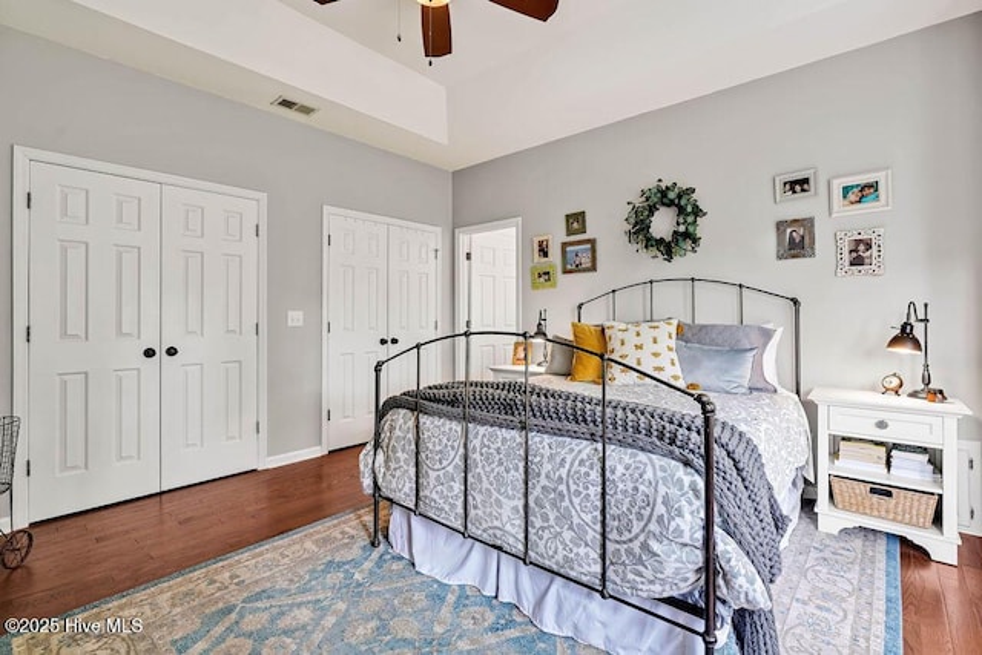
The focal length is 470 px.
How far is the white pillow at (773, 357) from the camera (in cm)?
271.9
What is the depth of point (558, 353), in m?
3.270
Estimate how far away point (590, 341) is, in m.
3.080
